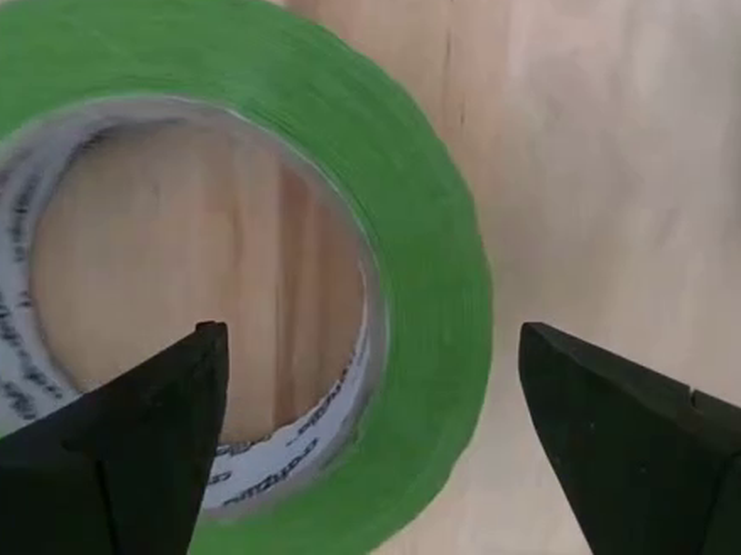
Would the centre of the photo get closer to the green tape roll if the green tape roll were nudged slightly leftward? Answer: no
To move the green tape roll toward the middle of the image, do I slide it left or right? Answer: right
